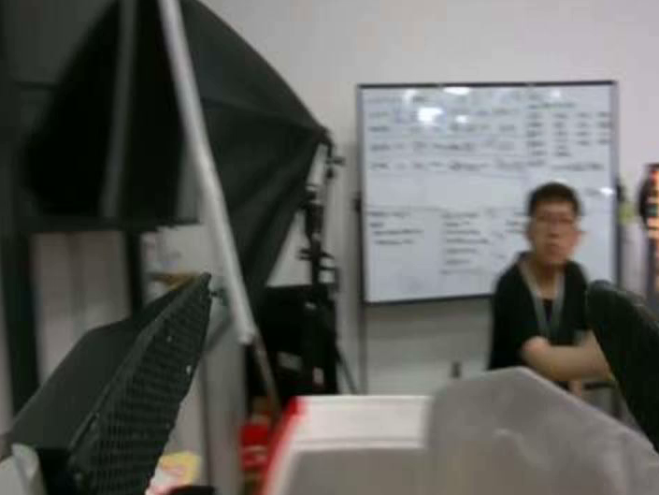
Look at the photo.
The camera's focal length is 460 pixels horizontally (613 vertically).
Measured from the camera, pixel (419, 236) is 2.52 m away.
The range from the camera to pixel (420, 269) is 2.52 m.
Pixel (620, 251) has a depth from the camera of 2.60 m.
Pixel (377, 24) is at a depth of 2.57 m.
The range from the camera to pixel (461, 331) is 2.74 m.
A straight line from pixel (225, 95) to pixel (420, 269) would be 1.60 m long.
